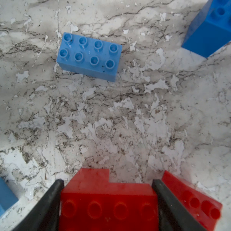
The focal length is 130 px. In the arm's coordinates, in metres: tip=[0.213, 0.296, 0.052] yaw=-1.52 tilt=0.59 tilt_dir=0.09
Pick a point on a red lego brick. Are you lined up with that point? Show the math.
Red lego brick: pixel (109, 202)
Where the gripper would land: (105, 188)
Gap right in the image ≈ 0.002 m
Gap up in the image ≈ 0.000 m
Image right, in the arm's axes = (cos(yaw), sin(yaw)) = (cos(-1.52), sin(-1.52)) = (0.051, -0.999)
Image up, in the arm's axes = (-sin(yaw), cos(yaw)) = (0.999, 0.051)
Move = gap right × image right + gap up × image up = 0.002 × (0.051, -0.999) + 0.000 × (0.999, 0.051) = (0.000, -0.002) m
New position = tip + move = (0.213, 0.296) + (0.000, -0.002) = (0.213, 0.294) m
Distance to move = √(0.000² + (-0.002)²) = 0.002 m
Lined up (within 0.02 m)? 0.002 < 0.02, so yes
